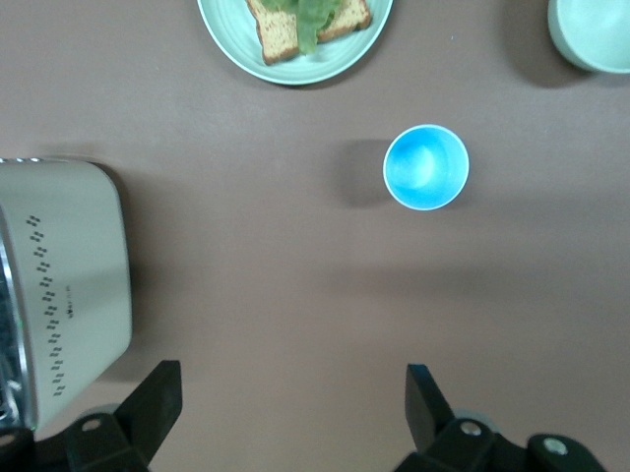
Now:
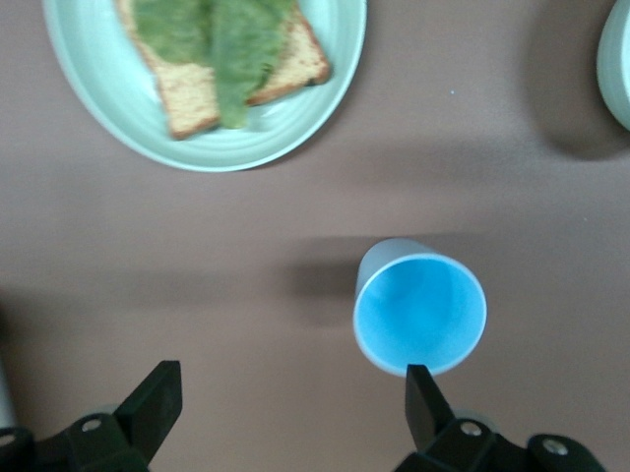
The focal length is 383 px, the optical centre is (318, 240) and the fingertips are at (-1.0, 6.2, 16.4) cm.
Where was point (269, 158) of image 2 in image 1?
[325, 76]
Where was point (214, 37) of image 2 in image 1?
out of view
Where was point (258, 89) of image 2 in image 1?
[324, 29]
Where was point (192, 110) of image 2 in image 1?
[279, 43]
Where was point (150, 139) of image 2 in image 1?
[247, 62]
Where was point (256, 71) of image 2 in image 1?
[325, 15]
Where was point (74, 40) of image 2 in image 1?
out of view
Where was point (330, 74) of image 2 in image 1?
[370, 21]
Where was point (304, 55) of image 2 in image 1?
[355, 7]
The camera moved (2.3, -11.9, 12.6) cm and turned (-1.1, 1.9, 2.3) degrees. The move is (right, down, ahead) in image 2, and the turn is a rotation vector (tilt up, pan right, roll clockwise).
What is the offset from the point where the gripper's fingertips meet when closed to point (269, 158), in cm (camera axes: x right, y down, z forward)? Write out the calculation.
Same point in image 1: (325, 76)
Lens distortion: small
Without the rotation = (325, 76) rotated by (1.1, -1.9, -2.3) degrees = (306, 67)
Disparity in y = 67 - 158 = -91 px
Pixels from centre = 67 - 240 = -173 px
Depth = (focal length × move down - pixels from centre × move ahead) / disparity = (383 × (-11.9) - (-173) × 12.6) / (-91) = (-4557.7 - (-2179.8)) / (-91) = -2377.9 / (-91) = 26.1 cm
Right of the camera = (x - centre x) × depth / focal length = (269 - 318) × 26.1 / 383 = -3.3 cm
Down from the camera = (y - centre y) × depth / focal length = (158 - 240) × 26.1 / 383 = -5.6 cm
From the fingertips = (right, down, depth) - fingertips = (-3.3, -5.6, 26.1) - (-1.0, 6.2, 16.4) = (-2.3, -11.8, 9.7) cm
Would closing now pinch that exact spot? no
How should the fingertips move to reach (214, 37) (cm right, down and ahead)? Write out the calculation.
Same point in image 1: out of view, so can't triangulate
Estimated depth ≈ 22.9 cm
Right of the camera ≈ -6.3 cm
Down from the camera ≈ -12.3 cm
From the fingertips = (right, down, depth) - fingertips = (-6.3, -12.3, 22.9) - (-1.0, 6.2, 16.4) = (-5.3, -18.5, 6.5) cm
Would closing now pinch that exact spot? no
